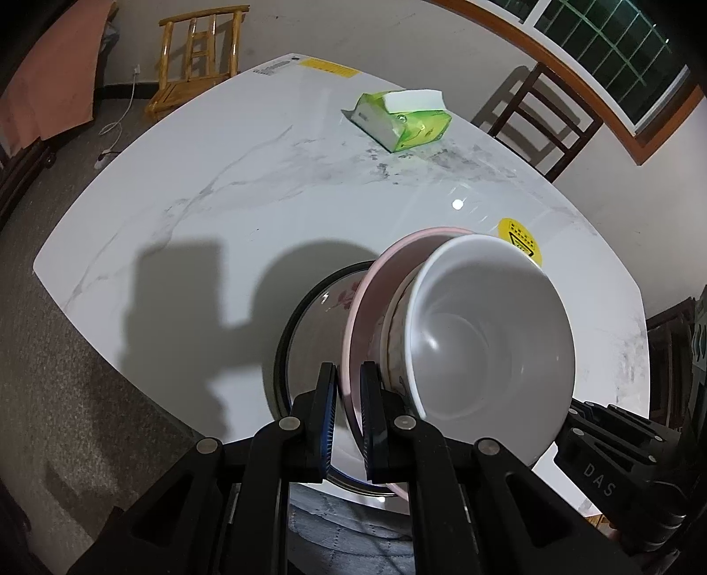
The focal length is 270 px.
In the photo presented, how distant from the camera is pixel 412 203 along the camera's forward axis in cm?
31.8

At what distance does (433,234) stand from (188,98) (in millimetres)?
1150

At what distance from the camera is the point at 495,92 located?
0.73 m

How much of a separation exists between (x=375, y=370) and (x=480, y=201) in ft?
1.19

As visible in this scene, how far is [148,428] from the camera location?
1.973ft

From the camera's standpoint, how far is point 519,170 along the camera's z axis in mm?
462

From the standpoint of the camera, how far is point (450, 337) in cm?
16.0

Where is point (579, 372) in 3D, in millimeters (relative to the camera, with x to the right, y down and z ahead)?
(349, 110, 299)

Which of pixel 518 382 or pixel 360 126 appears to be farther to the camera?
pixel 360 126

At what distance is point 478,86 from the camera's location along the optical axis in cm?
74.0

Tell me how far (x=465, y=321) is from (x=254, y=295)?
0.563ft

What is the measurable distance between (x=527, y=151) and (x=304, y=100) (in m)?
1.06

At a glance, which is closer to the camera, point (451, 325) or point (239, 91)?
point (451, 325)

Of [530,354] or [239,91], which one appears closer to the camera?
[530,354]

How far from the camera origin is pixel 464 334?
0.531 feet

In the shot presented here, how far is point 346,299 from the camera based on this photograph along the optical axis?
7.68 inches

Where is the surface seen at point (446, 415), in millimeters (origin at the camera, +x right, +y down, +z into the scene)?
(56, 68, 145)

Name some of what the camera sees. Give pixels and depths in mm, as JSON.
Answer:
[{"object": "pink plate", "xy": [371, 305], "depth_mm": 135}, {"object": "dark-rimmed flowered plate", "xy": [309, 327], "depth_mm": 184}]
